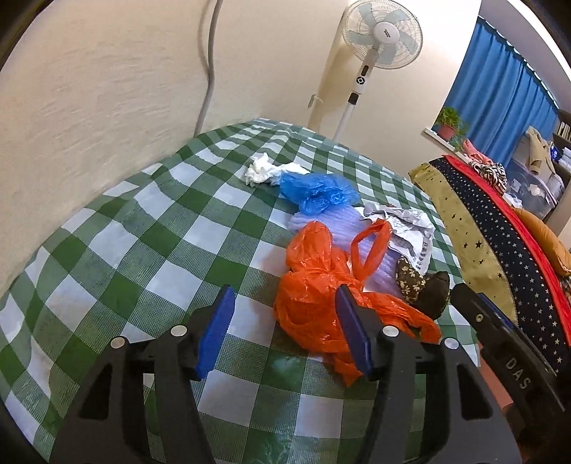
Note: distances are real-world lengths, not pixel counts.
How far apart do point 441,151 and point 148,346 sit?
5.752 ft

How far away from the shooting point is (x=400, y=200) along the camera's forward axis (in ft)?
1.248

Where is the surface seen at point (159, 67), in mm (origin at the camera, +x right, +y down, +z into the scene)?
(-130, -170, 150)

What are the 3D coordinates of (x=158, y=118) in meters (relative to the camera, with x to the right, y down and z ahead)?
(-0.147, -0.132, 0.198)

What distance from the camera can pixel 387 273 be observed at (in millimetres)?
177

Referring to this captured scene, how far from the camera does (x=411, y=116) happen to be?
112.7 centimetres

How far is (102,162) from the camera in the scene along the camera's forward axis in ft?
0.490

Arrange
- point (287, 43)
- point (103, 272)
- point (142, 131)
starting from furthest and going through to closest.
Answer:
1. point (287, 43)
2. point (142, 131)
3. point (103, 272)

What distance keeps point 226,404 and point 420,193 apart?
52.6 cm

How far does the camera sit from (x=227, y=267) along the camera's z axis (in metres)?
0.164

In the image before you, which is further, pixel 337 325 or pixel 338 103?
pixel 338 103

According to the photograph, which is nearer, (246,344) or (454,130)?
(246,344)

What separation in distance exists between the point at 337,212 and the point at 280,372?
15.8cm

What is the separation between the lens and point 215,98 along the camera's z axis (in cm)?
28.3

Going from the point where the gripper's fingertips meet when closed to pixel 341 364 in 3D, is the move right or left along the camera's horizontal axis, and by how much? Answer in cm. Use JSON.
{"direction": "right", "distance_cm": 3.7}

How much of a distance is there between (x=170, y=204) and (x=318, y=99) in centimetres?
133.5

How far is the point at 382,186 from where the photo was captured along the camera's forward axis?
0.401 meters

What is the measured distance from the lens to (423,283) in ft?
0.523

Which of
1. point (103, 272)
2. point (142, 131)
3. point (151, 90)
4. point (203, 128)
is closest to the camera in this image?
point (103, 272)

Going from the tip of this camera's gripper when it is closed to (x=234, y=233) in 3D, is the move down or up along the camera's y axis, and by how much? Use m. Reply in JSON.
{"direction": "up", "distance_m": 0.034}

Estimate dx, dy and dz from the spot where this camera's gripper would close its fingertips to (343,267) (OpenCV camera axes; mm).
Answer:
(44, -9, 30)

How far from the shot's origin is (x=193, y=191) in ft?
0.661

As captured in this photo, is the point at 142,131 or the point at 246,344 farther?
the point at 142,131

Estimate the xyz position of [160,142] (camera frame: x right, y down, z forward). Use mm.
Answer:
(-155, -112, 223)

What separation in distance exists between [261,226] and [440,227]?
35.7 cm

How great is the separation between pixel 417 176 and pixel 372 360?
1.186 m

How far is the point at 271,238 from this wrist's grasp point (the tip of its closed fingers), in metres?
0.076
